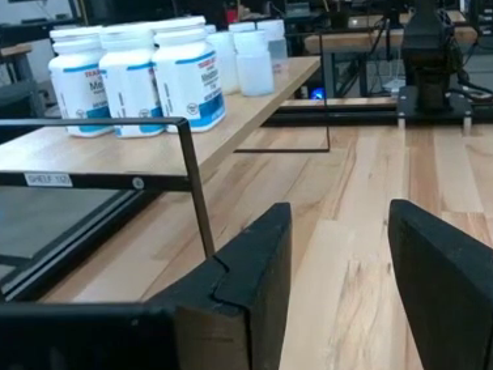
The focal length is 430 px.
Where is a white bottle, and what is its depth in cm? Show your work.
Position in the image: (183, 56)
Endpoints: (176, 18), (198, 131)
Apparent size = √((198 - 176)² + (131 - 18)²) = 115 px
Physical size ≈ 8.3 cm
Distance = focal length × physical size / apparent size = 430 × 8.3 / 115 = 31.0 cm
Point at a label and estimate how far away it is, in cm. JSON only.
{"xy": [38, 179], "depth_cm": 26.9}
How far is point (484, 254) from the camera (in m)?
0.074
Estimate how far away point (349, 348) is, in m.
0.301
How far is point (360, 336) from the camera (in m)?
0.311
